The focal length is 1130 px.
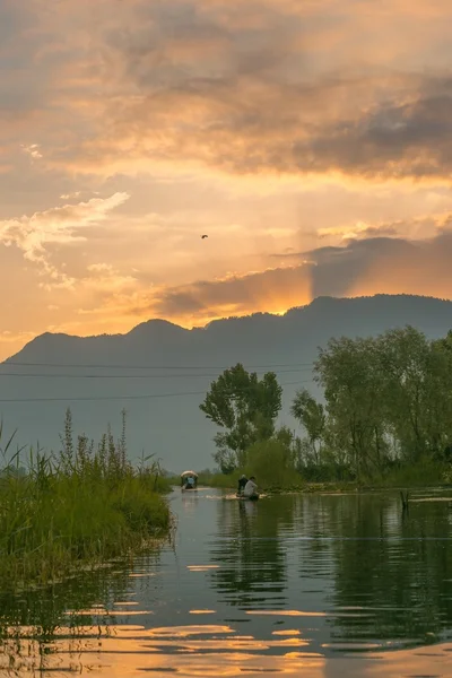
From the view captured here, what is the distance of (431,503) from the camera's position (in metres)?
53.3

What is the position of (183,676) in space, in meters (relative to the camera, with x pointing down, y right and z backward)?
(3.53, -0.44, -11.85)

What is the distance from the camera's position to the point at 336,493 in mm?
79375

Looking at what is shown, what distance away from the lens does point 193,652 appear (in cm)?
1318

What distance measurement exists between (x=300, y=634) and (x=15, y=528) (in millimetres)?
7713

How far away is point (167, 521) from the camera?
36.3m

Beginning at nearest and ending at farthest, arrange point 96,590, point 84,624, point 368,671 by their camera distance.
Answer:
1. point 368,671
2. point 84,624
3. point 96,590

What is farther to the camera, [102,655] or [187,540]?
[187,540]

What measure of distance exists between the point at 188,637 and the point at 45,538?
25.7ft

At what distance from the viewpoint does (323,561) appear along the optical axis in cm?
2423

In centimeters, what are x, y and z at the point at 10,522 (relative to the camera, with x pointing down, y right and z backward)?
(326, -382, -2009)

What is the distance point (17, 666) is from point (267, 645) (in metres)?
2.93

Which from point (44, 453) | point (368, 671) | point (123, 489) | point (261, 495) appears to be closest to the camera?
point (368, 671)

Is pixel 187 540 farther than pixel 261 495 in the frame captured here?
No

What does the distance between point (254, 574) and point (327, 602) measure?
490 cm

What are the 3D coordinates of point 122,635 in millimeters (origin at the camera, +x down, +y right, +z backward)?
(3831, -1336, -14641)

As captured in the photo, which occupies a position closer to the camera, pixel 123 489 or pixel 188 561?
pixel 188 561

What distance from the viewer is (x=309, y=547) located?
28.2m

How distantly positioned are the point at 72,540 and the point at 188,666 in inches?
474

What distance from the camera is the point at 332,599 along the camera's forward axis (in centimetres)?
1752

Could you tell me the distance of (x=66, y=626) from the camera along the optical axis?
15.6m

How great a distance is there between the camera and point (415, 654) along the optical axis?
1257cm

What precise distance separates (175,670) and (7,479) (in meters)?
9.95
